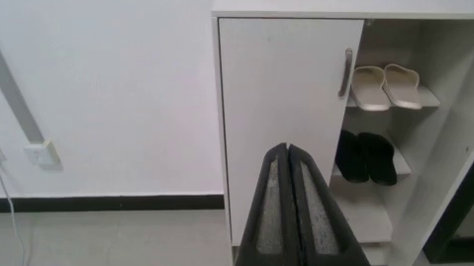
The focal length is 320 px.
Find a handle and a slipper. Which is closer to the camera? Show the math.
Handle: pixel (348, 50), depth ≈ 53.4 cm
Slipper: pixel (402, 77), depth ≈ 72.4 cm
Depths: 53.4 < 72.4
Closer to the camera: handle
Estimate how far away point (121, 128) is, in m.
0.92
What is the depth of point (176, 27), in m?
0.74
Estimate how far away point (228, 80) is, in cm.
54.8
